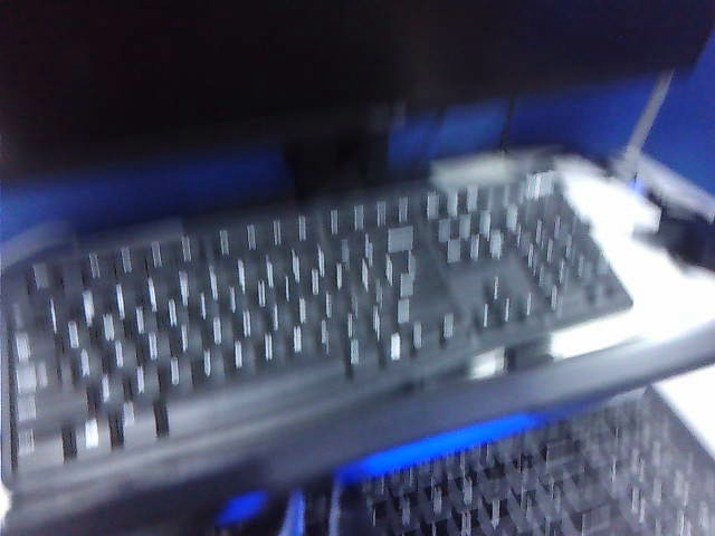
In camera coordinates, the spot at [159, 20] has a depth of 0.25m.
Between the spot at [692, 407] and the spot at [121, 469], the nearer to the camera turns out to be the spot at [121, 469].
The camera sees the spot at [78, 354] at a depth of 0.31m.
